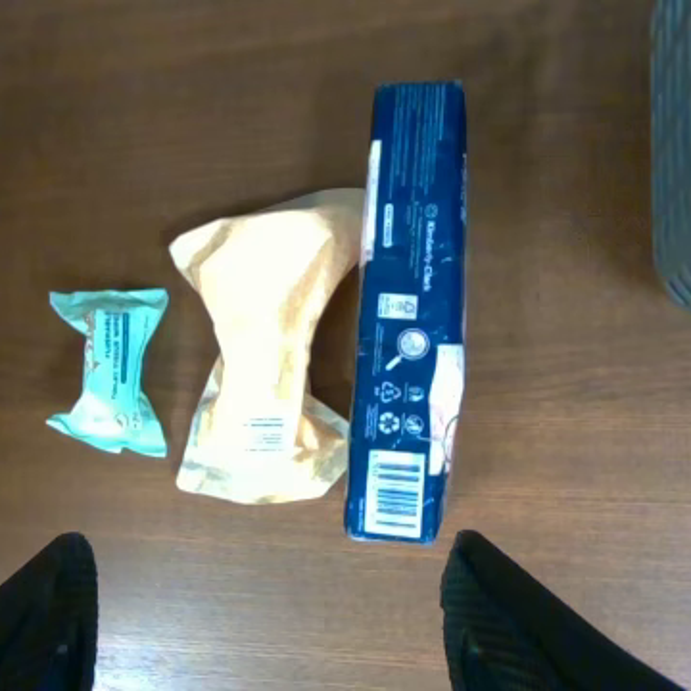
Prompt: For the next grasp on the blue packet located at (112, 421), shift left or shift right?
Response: Left

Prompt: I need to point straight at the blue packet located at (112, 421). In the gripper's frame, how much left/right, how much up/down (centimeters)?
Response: 12.7 centimeters left, then 16.3 centimeters down

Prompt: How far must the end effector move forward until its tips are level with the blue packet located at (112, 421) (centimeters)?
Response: Approximately 29.2 centimeters

